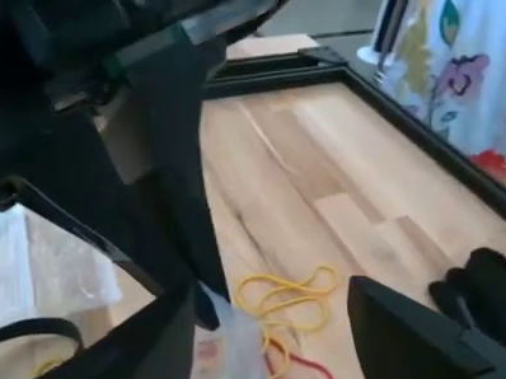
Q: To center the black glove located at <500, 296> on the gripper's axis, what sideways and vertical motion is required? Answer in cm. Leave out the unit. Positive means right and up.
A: (20, -11)
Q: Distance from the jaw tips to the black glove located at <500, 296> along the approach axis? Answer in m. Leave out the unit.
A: 0.19
